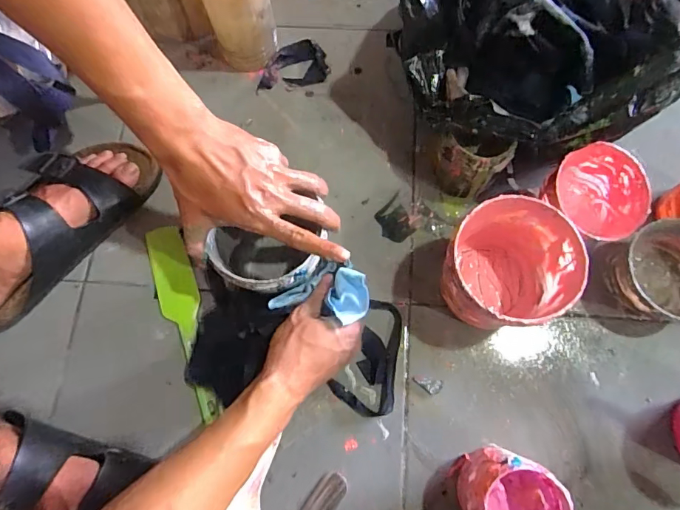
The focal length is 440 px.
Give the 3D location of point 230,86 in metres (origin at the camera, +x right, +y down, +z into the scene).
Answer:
(-0.154, -0.236, 0.625)

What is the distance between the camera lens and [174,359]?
0.52 m

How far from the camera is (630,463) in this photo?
0.46m

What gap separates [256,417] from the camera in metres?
0.38

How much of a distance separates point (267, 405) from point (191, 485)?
83 millimetres

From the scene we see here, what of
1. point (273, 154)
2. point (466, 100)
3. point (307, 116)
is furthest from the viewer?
point (307, 116)

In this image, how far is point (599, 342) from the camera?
515 mm

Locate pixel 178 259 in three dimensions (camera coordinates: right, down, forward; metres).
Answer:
(-0.199, 0.006, 0.550)

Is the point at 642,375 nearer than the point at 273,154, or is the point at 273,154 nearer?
the point at 273,154

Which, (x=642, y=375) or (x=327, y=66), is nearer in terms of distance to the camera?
(x=642, y=375)

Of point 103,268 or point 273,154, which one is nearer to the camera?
point 273,154

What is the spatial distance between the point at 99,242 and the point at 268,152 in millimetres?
306

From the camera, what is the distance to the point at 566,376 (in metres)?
0.51

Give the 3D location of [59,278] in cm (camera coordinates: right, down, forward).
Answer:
(-33.6, 2.8, 53.7)

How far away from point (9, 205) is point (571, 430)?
0.66 m

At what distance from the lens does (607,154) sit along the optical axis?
51.7cm

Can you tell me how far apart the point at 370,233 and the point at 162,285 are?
263 millimetres

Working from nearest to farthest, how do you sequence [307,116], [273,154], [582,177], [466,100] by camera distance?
1. [273,154]
2. [466,100]
3. [582,177]
4. [307,116]

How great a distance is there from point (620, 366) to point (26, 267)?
2.228 feet

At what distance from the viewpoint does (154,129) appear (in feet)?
1.10

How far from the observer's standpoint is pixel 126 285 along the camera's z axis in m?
0.55

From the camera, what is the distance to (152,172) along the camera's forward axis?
57.1cm

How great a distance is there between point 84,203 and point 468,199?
0.46 metres
